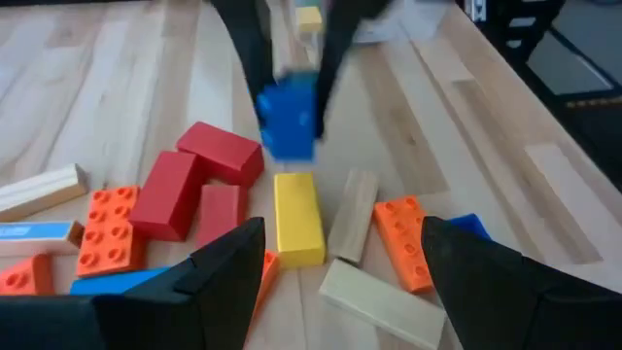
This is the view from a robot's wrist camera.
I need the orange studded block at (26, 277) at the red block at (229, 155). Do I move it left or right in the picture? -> right
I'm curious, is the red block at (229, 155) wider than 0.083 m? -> no
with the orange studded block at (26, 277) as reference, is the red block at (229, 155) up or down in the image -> up
